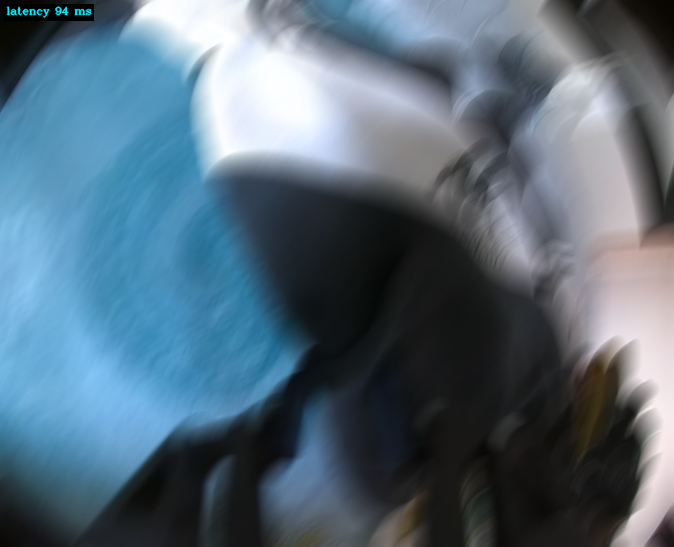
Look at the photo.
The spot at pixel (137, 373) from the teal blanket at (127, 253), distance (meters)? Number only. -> 0.078
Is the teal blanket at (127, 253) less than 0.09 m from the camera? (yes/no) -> no
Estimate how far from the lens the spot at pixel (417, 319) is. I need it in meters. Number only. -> 0.119
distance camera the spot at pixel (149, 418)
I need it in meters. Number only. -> 0.123
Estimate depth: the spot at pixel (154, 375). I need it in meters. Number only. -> 0.130
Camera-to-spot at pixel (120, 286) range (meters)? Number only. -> 0.122
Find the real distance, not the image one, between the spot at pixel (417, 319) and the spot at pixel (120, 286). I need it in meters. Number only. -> 0.178
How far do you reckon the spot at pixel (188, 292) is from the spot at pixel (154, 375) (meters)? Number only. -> 0.061
